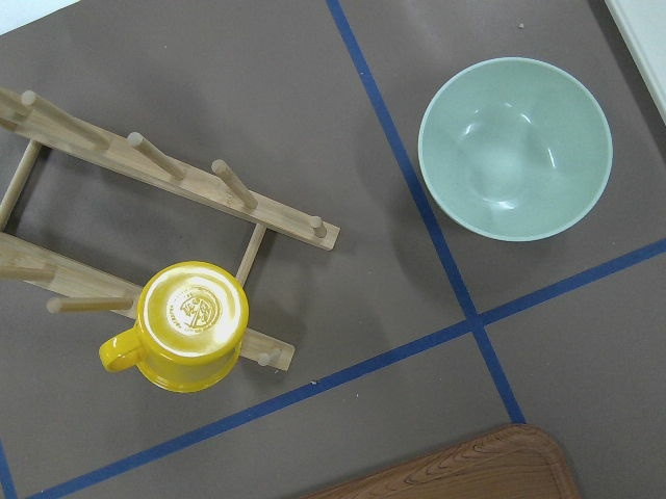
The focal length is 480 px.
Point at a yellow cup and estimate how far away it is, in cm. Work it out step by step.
Pixel: (193, 311)
Edges: (137, 310), (240, 343)
Size in pixels = sqrt((240 - 137)**2 + (343 - 310)**2) = 108 px
Real size ~ 6.3 cm
Depth = focal length * real size / size in pixels = 480 * 6.3 / 108 = 28.0 cm
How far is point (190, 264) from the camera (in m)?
0.30
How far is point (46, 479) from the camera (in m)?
0.39
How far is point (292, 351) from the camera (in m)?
0.37
